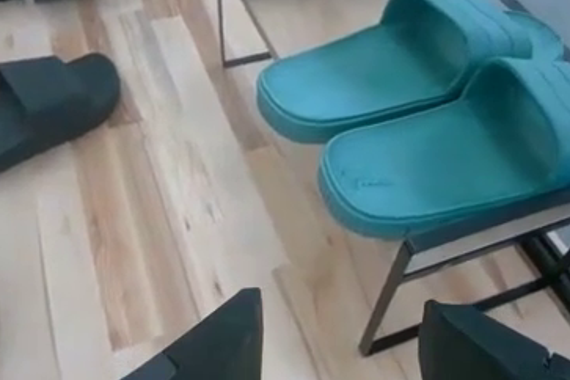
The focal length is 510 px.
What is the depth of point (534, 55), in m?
0.39
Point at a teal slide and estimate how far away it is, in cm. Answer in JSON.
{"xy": [393, 69], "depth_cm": 39.7}
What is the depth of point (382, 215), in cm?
31.4
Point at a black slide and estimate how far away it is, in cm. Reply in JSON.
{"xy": [55, 98], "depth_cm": 53.2}
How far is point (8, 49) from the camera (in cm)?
64.8
